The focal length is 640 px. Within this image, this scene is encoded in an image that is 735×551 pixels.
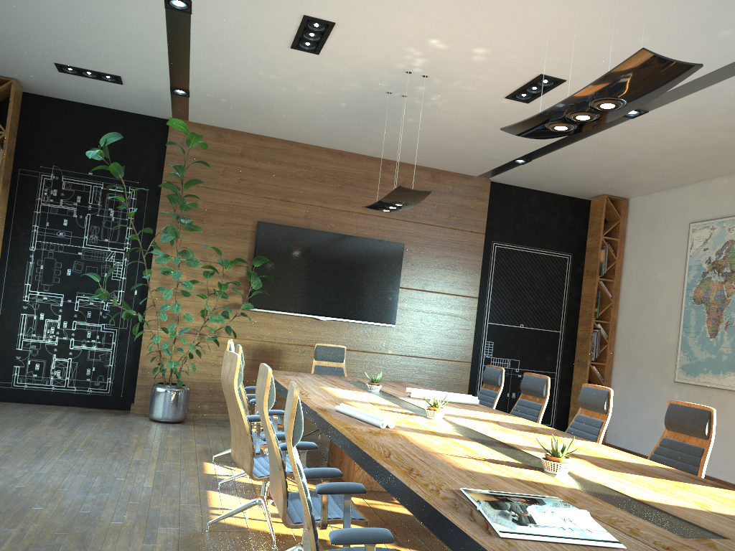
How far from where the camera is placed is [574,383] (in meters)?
9.45

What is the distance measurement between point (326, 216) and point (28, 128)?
376 cm

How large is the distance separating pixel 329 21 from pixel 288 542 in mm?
3829

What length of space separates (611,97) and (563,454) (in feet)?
5.47

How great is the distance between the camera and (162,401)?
24.1 ft

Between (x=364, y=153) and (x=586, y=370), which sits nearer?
(x=364, y=153)

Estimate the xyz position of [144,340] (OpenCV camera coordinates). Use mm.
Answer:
(-2769, 442, 7900)

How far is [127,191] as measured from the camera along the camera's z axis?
794 centimetres

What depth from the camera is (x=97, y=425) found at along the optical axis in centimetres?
680

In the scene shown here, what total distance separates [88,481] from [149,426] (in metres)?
2.40

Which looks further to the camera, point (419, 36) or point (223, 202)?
point (223, 202)

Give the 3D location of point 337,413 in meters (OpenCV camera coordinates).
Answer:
(-0.19, 0.71, 4.12)

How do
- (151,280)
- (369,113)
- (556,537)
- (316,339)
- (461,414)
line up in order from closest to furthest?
1. (556,537)
2. (461,414)
3. (369,113)
4. (151,280)
5. (316,339)

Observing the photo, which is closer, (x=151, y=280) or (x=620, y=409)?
(x=151, y=280)

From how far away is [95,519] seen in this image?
395cm

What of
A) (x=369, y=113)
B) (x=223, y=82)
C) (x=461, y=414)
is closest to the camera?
(x=461, y=414)

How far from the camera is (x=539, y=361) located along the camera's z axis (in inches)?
376

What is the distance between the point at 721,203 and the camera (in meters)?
7.79

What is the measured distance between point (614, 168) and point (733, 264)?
5.89ft

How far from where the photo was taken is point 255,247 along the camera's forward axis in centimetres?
821

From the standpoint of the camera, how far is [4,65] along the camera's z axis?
22.3 ft

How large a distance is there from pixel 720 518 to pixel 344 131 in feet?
20.6

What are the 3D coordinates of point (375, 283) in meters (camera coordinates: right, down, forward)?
(0.10, -0.30, 8.66)
